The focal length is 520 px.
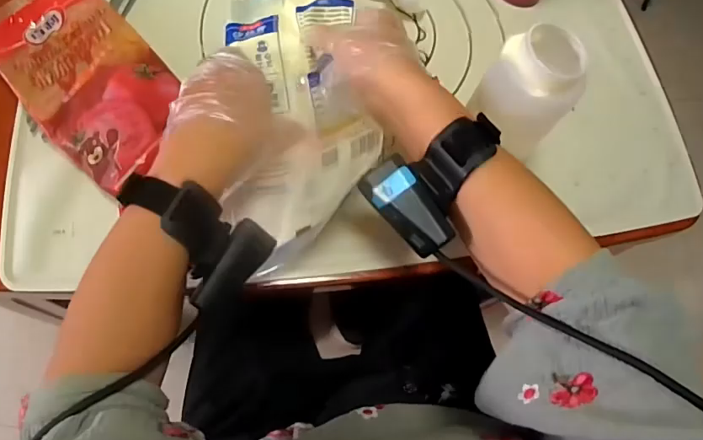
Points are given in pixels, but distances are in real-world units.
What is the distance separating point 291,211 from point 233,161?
0.087 m

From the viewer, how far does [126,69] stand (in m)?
0.404

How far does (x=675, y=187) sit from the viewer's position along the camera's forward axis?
48.4 cm

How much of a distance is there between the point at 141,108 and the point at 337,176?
0.168 m

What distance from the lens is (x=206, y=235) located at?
313 millimetres

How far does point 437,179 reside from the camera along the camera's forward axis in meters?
0.343

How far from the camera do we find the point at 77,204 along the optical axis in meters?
0.399

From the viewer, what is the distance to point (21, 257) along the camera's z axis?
1.227 feet

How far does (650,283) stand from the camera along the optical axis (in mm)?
1481

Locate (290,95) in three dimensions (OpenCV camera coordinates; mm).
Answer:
(-54, -110, 447)

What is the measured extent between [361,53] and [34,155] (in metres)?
0.305

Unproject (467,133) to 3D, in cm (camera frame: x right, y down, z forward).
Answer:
(7.8, -5.6, 33.6)

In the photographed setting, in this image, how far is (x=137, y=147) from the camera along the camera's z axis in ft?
1.232

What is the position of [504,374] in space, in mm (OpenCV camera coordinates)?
(91, 94, 291)

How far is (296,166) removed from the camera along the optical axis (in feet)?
1.393

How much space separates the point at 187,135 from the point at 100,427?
0.186 metres
